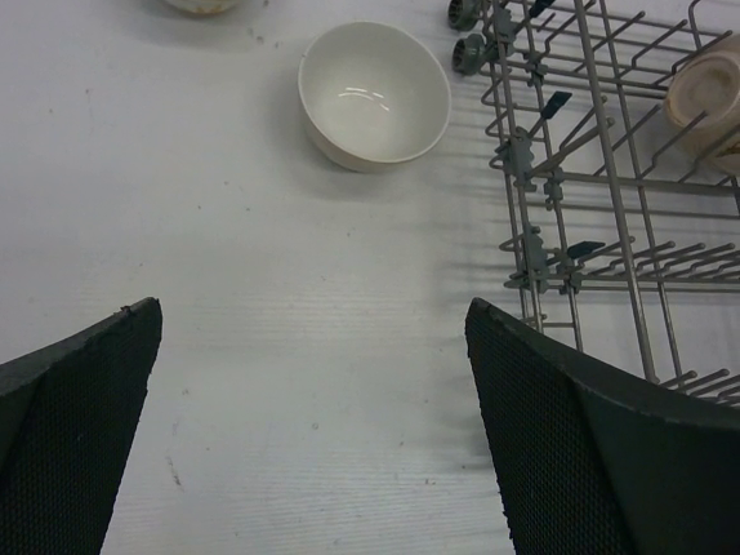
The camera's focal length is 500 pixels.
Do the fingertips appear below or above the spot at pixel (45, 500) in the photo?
The fingertips appear above the spot at pixel (45, 500) in the photo.

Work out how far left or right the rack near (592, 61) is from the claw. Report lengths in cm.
It's 19.7 cm right.

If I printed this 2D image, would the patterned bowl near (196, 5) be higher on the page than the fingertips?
Yes.

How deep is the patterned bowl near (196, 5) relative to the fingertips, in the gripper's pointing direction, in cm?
About 30.2 cm, forward only.

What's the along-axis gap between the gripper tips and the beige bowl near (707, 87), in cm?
The beige bowl near (707, 87) is 27.6 cm ahead.

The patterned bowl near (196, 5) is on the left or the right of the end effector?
Left, that's it.

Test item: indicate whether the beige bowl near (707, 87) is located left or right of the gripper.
My answer: right.

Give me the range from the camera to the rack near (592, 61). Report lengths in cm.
Roughly 36.3 cm from the viewpoint.

